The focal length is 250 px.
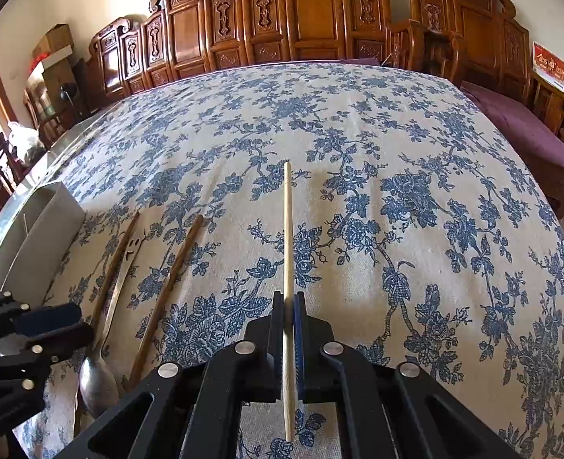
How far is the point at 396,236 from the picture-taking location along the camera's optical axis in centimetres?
15.3

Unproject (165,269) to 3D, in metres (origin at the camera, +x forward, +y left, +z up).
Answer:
(0.161, 0.084, -0.028)

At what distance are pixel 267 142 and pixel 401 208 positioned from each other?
153 millimetres

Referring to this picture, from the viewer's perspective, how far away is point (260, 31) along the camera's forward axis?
91.4cm

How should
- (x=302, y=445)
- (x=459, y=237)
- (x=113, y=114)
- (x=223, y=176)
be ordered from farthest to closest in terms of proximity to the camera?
(x=113, y=114) → (x=223, y=176) → (x=459, y=237) → (x=302, y=445)

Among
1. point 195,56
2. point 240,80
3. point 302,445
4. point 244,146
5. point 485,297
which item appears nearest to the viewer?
point 302,445

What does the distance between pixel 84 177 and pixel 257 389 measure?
41.7cm

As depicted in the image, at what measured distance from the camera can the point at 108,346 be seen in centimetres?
12.4

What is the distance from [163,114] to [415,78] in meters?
0.52

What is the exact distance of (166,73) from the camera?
114.3 centimetres

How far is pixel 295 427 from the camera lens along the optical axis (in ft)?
0.29

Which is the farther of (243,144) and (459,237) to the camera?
(243,144)

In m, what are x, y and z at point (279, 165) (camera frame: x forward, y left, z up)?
(0.218, 0.003, 0.058)

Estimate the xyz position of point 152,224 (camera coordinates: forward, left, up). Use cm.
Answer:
(19.2, 11.2, 0.5)

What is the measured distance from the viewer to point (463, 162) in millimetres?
197

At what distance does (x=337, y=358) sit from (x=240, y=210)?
138 mm

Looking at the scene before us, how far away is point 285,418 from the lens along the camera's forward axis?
0.09 metres

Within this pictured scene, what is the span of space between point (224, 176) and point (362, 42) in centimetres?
110.4

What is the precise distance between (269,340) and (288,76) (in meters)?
0.48

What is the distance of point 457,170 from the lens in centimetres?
18.9

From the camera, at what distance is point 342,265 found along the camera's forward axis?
14.5 cm

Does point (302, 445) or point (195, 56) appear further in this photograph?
point (195, 56)

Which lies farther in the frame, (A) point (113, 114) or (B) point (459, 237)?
(A) point (113, 114)
